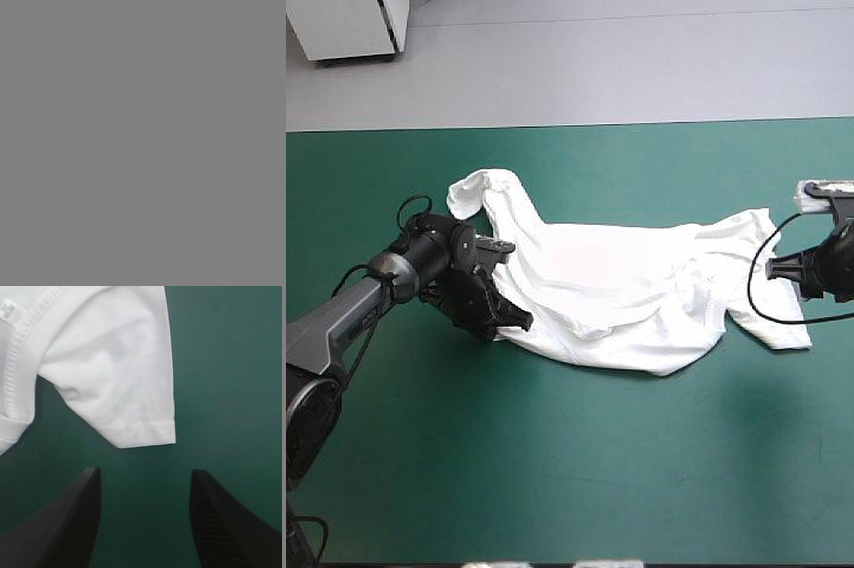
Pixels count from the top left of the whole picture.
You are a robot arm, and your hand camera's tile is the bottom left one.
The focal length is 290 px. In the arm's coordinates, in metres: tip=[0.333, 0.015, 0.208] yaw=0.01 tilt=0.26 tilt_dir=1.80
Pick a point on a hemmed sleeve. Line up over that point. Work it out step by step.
Hemmed sleeve: at (126, 374)
Where the gripper would land: (152, 435)
Offset right in the image ≈ -0.022 m
Offset up in the image ≈ 0.051 m
Image right, in the arm's axes = (cos(yaw), sin(yaw)) = (cos(0.01), sin(0.01)) = (1.000, 0.010)
Image up, in the arm's axes = (-sin(yaw), cos(yaw)) = (-0.010, 1.000)
Move = offset right * image right + offset up * image up = -0.022 * (1.000, 0.010) + 0.051 * (-0.010, 1.000) = (-0.023, 0.051) m
Target = tip + move = (0.333, 0.015) + (-0.023, 0.051) = (0.310, 0.066) m
Distance to move = sqrt((-0.023)^2 + 0.051^2) = 0.056 m
Lined up before moving (within 0.02 m)? 0.056 >= 0.02, so no
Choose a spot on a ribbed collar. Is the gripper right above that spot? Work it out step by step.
Ribbed collar: at (21, 363)
Where the gripper would land: (152, 435)
Offset right in the image ≈ -0.109 m
Offset up in the image ≈ 0.059 m
Image right, in the arm's axes = (cos(yaw), sin(yaw)) = (cos(0.01), sin(0.01)) = (1.000, 0.010)
Image up, in the arm's axes = (-sin(yaw), cos(yaw)) = (-0.010, 1.000)
Move = offset right * image right + offset up * image up = -0.109 * (1.000, 0.010) + 0.059 * (-0.010, 1.000) = (-0.110, 0.058) m
Target = tip + move = (0.333, 0.015) + (-0.110, 0.058) = (0.223, 0.073) m
Distance to move = sqrt((-0.110)^2 + 0.058^2) = 0.124 m
Lined up (within 0.02 m)? 0.124 >= 0.02, so no
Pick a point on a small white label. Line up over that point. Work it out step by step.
Small white label: at (7, 310)
Where the gripper would land: (152, 435)
Offset right in the image ≈ -0.119 m
Offset up in the image ≈ 0.100 m
Image right, in the arm's axes = (cos(yaw), sin(yaw)) = (cos(0.01), sin(0.01)) = (1.000, 0.010)
Image up, in the arm's axes = (-sin(yaw), cos(yaw)) = (-0.010, 1.000)
Move = offset right * image right + offset up * image up = -0.119 * (1.000, 0.010) + 0.100 * (-0.010, 1.000) = (-0.120, 0.099) m
Target = tip + move = (0.333, 0.015) + (-0.120, 0.099) = (0.213, 0.114) m
Distance to move = sqrt((-0.120)^2 + 0.099^2) = 0.156 m
Lined up before moving (within 0.02 m)? 0.156 >= 0.02, so no
